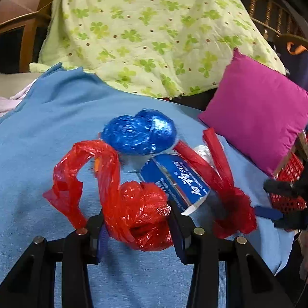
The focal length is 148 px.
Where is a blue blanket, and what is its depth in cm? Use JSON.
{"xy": [18, 157], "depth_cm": 19.7}
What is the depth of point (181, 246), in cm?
7.0
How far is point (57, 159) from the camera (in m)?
0.222
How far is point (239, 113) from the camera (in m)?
0.392
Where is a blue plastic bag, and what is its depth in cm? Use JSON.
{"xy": [139, 132], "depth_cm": 18.3}
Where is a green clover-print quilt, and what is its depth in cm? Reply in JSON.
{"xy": [150, 43], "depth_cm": 68.9}
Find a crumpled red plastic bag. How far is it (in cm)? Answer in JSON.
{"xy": [139, 212], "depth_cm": 9.5}
